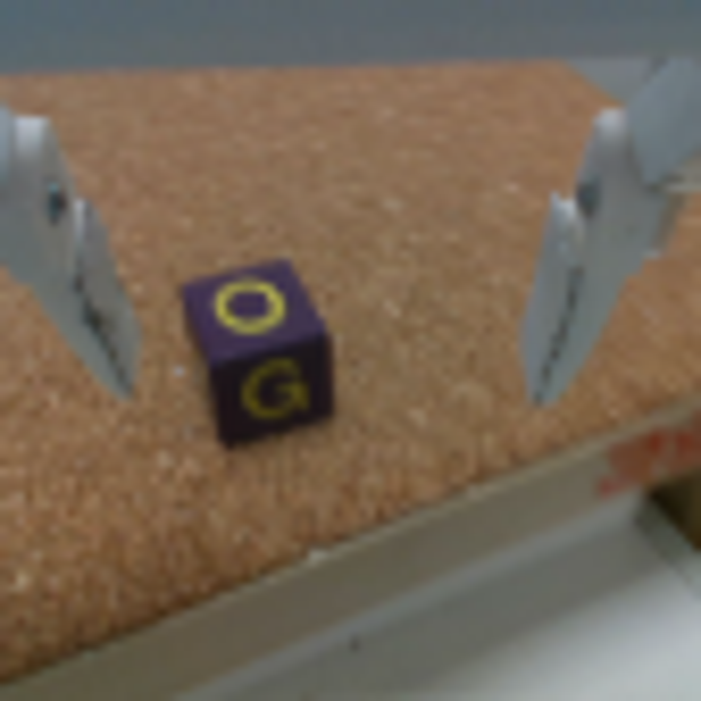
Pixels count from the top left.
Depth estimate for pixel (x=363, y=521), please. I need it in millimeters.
About 239 mm from the camera.
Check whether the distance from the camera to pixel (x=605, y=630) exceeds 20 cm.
yes
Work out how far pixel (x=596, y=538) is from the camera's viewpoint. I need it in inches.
The depth is 14 in.
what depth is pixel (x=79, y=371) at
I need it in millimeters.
Roughly 277 mm.
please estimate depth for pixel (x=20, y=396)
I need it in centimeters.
It's 27 cm away.
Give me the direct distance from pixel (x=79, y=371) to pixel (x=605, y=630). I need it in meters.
Somewhere around 0.21 m.
